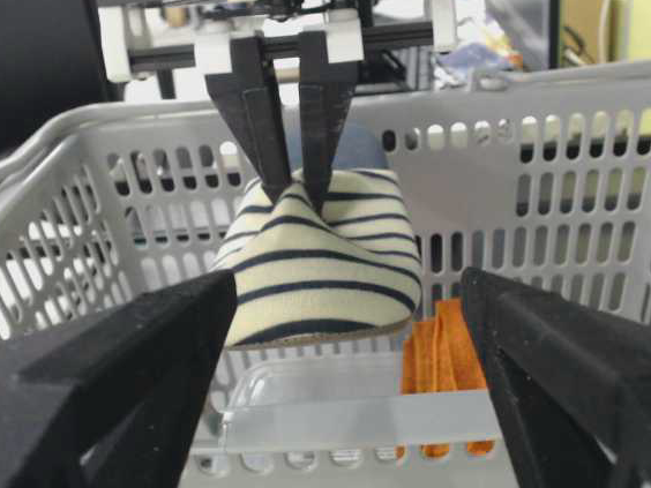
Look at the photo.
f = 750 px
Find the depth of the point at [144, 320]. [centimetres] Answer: About 11.2 centimetres
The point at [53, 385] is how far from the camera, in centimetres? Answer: About 8.6 centimetres
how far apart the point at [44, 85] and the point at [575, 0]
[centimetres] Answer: About 114.7 centimetres
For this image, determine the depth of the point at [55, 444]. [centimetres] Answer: About 8.1 centimetres
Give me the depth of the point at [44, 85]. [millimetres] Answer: About 1178 millimetres
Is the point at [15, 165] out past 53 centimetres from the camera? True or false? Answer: False
